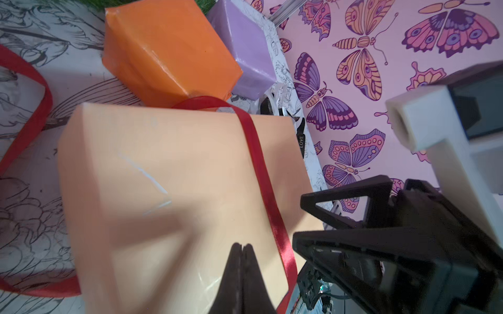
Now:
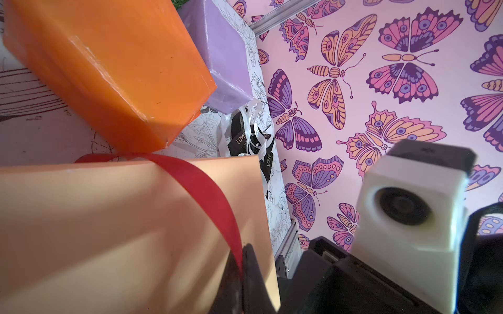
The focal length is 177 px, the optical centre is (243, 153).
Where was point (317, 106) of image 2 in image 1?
[347, 81]
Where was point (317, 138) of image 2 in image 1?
[351, 114]
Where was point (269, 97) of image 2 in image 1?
[295, 83]
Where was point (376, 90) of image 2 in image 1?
[415, 50]
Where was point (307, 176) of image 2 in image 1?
[345, 155]
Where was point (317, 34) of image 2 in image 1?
[339, 8]
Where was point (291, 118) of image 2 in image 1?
[321, 99]
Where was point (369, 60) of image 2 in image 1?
[402, 19]
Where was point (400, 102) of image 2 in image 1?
[448, 56]
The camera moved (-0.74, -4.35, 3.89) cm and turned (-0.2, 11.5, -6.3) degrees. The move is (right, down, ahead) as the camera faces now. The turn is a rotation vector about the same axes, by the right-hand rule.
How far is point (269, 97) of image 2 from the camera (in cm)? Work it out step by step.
Same point in image 1: (295, 83)
Lens distortion: small
Corrected for the turn = (295, 83) rotated by (0.2, -11.5, 6.3) degrees = (265, 89)
Disparity in y = 89 − 97 = -8 px, too small to triangulate
Depth by eye ≈ 72.5 cm
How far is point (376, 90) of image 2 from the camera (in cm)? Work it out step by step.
Same point in image 1: (415, 50)
Lens distortion: small, but non-square pixels can throw off triangulation
Depth by eye ≈ 55.2 cm
